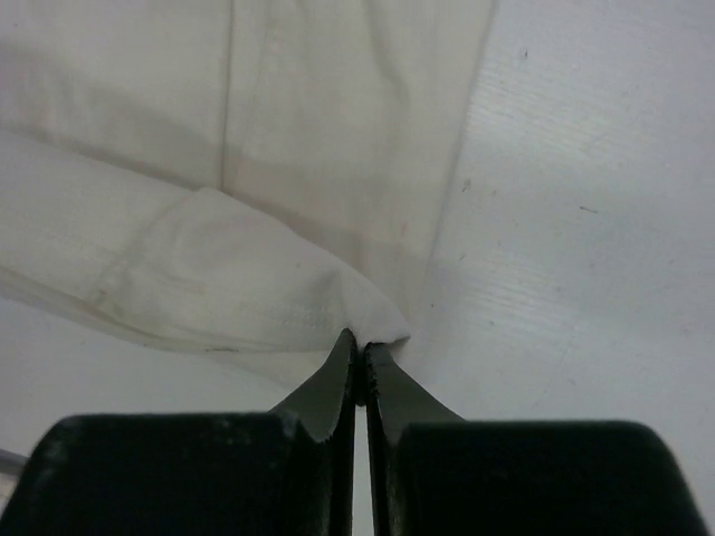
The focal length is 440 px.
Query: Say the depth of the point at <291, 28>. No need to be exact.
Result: about 202 millimetres
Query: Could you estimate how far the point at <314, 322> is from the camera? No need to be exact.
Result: about 153 millimetres
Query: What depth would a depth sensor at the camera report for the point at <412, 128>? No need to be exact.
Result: about 212 millimetres
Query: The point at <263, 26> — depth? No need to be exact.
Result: about 203 millimetres
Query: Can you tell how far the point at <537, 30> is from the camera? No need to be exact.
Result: about 195 millimetres
